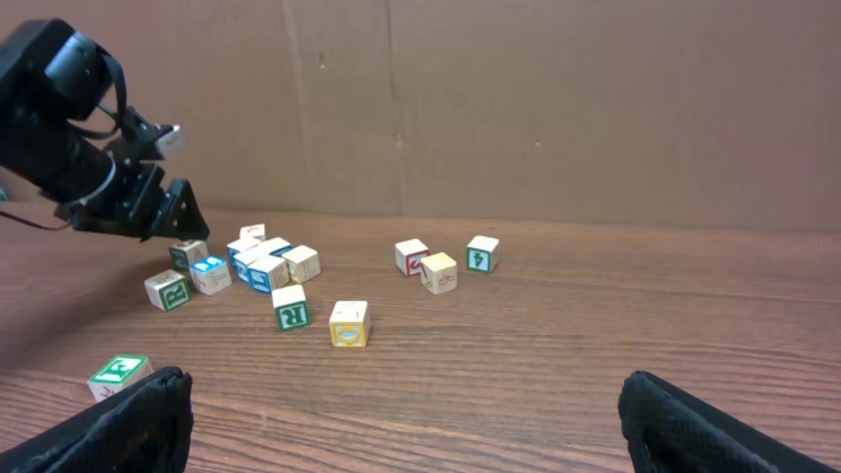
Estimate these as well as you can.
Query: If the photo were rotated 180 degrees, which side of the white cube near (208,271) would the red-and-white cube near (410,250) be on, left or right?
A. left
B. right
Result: A.
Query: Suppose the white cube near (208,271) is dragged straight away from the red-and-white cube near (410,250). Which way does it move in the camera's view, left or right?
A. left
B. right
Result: A.
